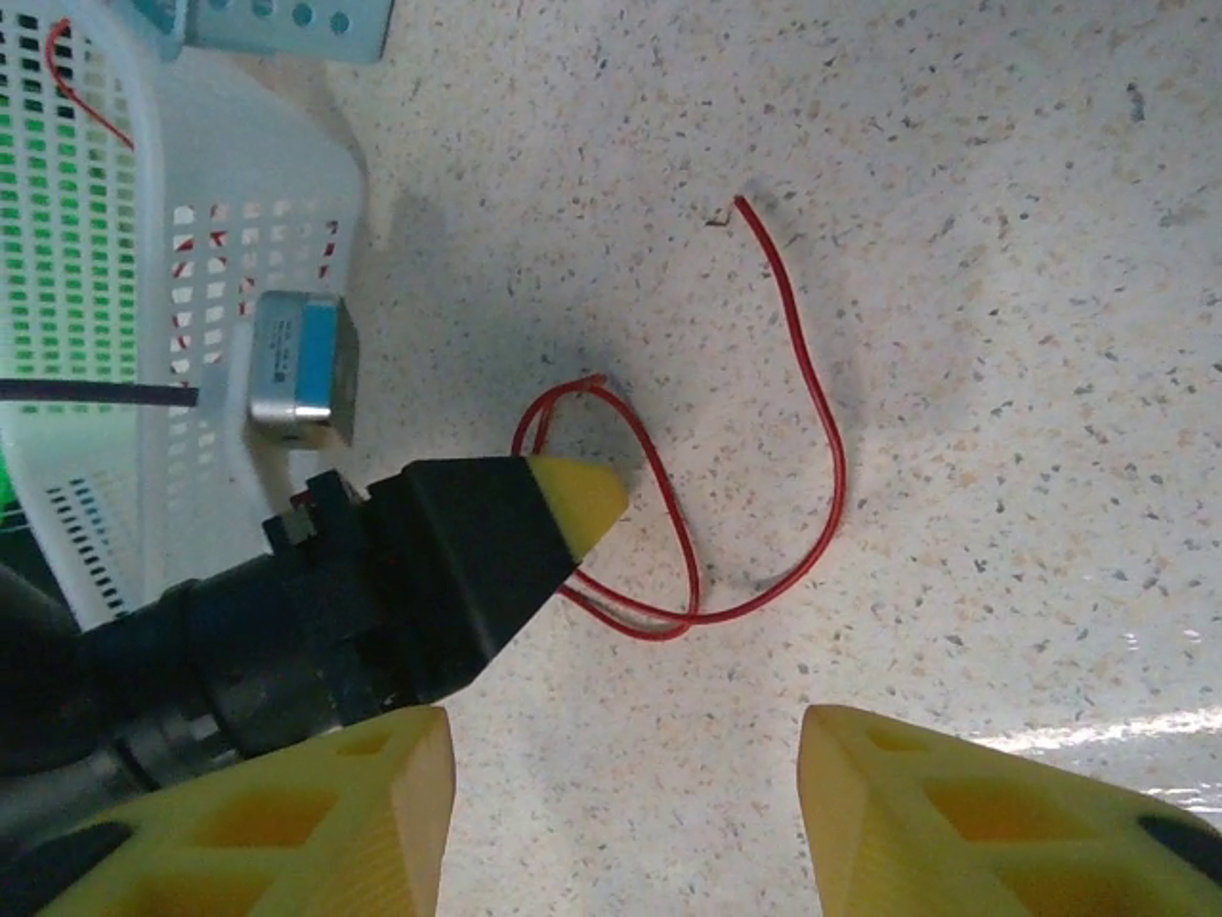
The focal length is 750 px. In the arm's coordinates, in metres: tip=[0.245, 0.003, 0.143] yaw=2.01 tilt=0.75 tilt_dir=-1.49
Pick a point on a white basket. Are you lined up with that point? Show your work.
White basket: at (218, 237)
Going straight down, the gripper lands at: (968, 510)
Gap right in the picture ≈ -0.248 m
Gap up in the picture ≈ 0.080 m
Picture right, in the arm's axes = (cos(yaw), sin(yaw)) = (cos(2.01), sin(2.01)) = (-0.425, 0.905)
Picture up, in the arm's axes = (-sin(yaw), cos(yaw)) = (-0.905, -0.425)
Move = gap right · picture right + gap up · picture up = -0.248 · (-0.425, 0.905) + 0.080 · (-0.905, -0.425) = (0.033, -0.258) m
Goal = tip + move = (0.245, 0.003) + (0.033, -0.258) = (0.278, -0.255) m
Distance to move = √(0.033² + (-0.258)²) = 0.260 m
Lined up (within 0.02 m)? 0.260 ≥ 0.02, so no
